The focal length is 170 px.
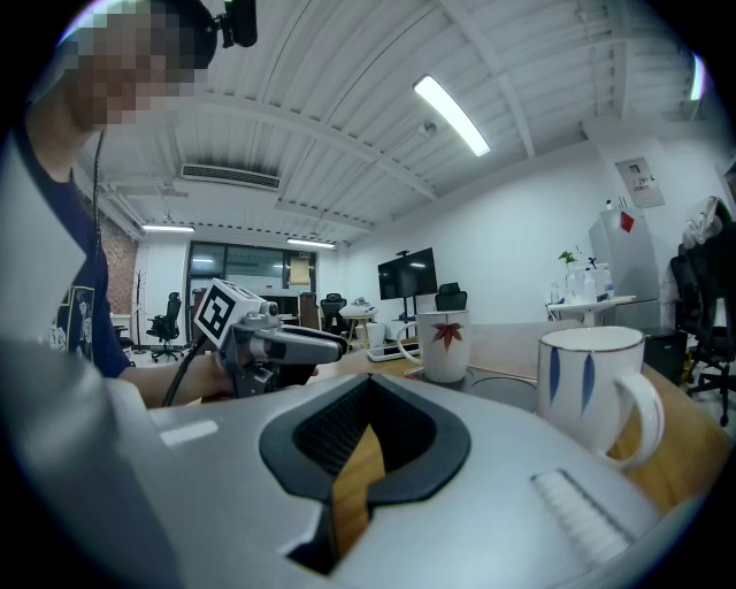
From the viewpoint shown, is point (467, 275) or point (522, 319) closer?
point (522, 319)

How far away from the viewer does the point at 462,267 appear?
99.98 inches

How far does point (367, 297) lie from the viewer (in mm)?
4340

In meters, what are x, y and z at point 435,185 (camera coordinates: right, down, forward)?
(1.190, -1.921, 2.802)

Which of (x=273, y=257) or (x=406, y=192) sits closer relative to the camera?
(x=406, y=192)

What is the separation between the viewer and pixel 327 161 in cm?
215.9

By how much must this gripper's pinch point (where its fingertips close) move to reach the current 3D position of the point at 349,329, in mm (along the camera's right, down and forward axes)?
(-428, 744, 3318)

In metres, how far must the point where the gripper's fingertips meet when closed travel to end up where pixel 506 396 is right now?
0.172

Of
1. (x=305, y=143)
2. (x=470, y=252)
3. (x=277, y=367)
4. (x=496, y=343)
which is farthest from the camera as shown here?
(x=470, y=252)

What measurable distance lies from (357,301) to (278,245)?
121.06 inches

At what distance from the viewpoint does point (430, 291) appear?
8.520ft

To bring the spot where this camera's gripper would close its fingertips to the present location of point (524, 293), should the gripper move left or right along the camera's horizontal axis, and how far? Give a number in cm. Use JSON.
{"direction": "right", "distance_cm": 202.6}

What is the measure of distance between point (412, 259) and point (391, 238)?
106.2 centimetres

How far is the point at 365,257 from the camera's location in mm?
4465

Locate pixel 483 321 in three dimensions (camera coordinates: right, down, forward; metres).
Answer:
(1.653, 0.460, 2.255)

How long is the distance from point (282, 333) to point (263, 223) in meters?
4.534

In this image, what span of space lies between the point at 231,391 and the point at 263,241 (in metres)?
5.026

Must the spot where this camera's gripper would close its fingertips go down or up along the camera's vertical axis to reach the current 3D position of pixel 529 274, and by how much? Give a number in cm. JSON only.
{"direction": "up", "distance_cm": 25.8}

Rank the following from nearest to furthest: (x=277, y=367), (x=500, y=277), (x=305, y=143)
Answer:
1. (x=277, y=367)
2. (x=305, y=143)
3. (x=500, y=277)

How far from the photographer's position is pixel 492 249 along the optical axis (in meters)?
2.174

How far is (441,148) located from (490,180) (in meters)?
0.952

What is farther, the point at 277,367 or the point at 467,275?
the point at 467,275

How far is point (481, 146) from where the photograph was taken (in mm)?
1423

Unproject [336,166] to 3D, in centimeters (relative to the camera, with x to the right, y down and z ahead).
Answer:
(-51.9, -188.1, 227.8)

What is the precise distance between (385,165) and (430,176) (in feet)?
3.103

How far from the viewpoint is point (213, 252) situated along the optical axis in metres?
3.503

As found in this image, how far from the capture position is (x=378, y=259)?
4.034 m
